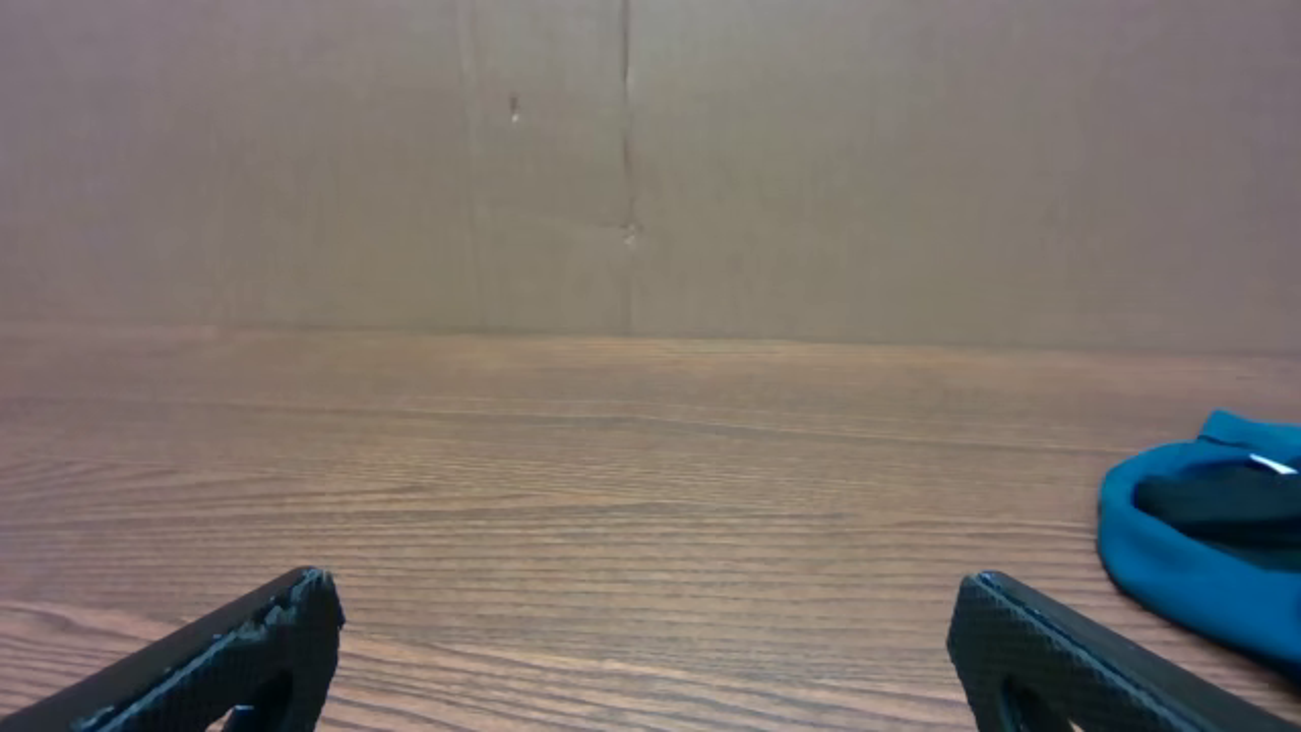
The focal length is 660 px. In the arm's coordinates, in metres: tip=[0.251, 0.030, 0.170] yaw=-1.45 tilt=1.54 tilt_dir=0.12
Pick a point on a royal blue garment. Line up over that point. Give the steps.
Royal blue garment: at (1234, 600)
Where the gripper would land: below the picture
Offset right in the picture ≈ 0.263 m
Offset up in the picture ≈ 0.149 m
Picture right, in the arm's axes = (cos(yaw), sin(yaw)) = (cos(-1.45), sin(-1.45)) = (0.121, -0.993)
Picture up, in the arm's axes = (-sin(yaw), cos(yaw)) = (0.993, 0.121)
Move = offset right × picture right + offset up × picture up = 0.263 × (0.121, -0.993) + 0.149 × (0.993, 0.121) = (0.180, -0.243) m
Target = tip + move = (0.251, 0.030) + (0.180, -0.243) = (0.431, -0.213) m
Distance to move = √(0.180² + (-0.243)²) = 0.302 m
Lined up already (within 0.02 m)? 0.302 ≥ 0.02, so no
